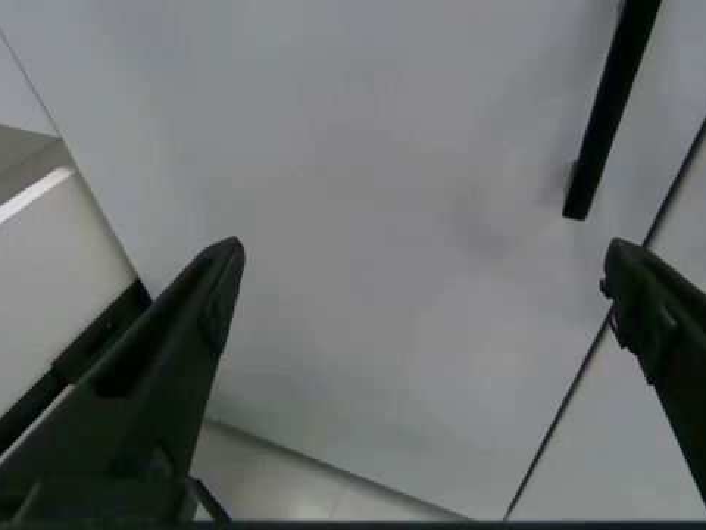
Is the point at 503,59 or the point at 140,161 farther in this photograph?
the point at 140,161

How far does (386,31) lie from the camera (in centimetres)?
20.7

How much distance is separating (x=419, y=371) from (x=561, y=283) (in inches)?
6.04

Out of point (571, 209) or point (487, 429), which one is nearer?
point (571, 209)

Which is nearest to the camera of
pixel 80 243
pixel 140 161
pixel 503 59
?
pixel 503 59

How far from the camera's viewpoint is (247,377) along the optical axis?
52.2 cm

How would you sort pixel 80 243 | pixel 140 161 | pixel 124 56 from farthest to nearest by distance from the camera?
1. pixel 80 243
2. pixel 140 161
3. pixel 124 56

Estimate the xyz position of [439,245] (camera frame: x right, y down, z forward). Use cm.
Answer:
(5.1, -1.2, 28.3)

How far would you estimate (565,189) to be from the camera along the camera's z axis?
22.9 centimetres

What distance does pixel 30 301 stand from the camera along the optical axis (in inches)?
15.79

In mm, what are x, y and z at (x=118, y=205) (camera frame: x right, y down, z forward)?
(-184, -47, 393)

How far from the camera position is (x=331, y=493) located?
636 mm

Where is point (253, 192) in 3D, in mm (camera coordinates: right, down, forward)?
(-64, -47, 315)

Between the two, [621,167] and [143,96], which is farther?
[143,96]

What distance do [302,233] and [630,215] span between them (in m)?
0.20

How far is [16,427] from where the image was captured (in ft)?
1.36

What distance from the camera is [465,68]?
8.07 inches

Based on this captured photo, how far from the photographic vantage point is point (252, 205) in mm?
325

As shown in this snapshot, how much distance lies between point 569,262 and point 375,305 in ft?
0.46

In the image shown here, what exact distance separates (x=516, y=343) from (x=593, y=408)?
86mm

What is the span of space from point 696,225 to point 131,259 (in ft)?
1.42

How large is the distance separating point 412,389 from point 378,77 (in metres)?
0.27

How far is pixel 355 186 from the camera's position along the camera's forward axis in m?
0.28
